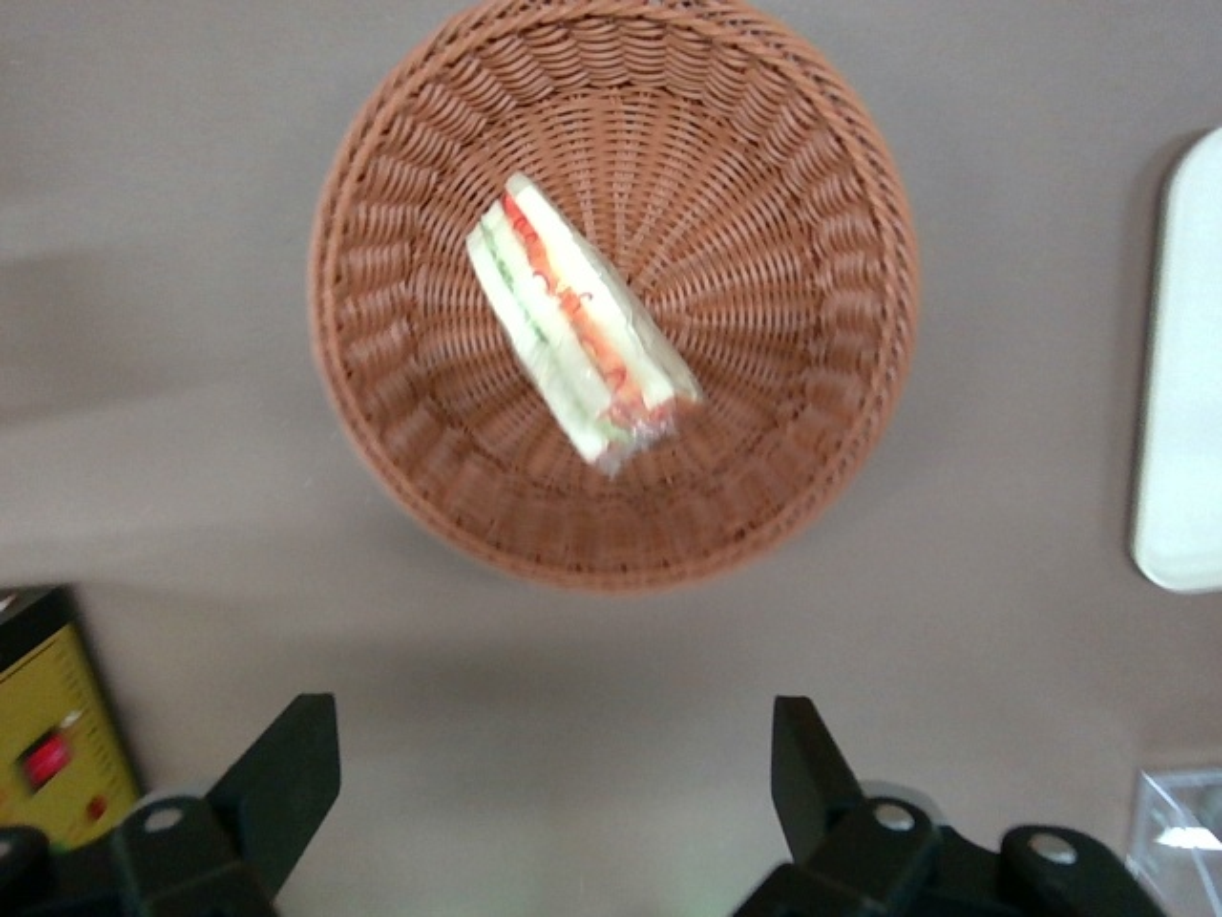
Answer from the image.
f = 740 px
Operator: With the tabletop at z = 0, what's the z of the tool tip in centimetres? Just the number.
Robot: 27.8
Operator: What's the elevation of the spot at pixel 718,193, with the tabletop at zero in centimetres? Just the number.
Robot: 1.5
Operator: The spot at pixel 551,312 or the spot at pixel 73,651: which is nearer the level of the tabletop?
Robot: spot at pixel 73,651
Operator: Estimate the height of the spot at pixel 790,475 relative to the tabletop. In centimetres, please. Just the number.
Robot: 3.9
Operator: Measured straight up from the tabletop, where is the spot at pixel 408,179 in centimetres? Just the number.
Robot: 3.0
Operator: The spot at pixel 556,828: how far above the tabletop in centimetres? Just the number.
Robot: 0.0
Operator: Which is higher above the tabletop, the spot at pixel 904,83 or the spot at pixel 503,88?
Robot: spot at pixel 503,88
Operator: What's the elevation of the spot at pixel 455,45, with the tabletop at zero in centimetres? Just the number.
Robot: 5.8
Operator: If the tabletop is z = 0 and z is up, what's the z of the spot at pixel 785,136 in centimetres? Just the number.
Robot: 3.1
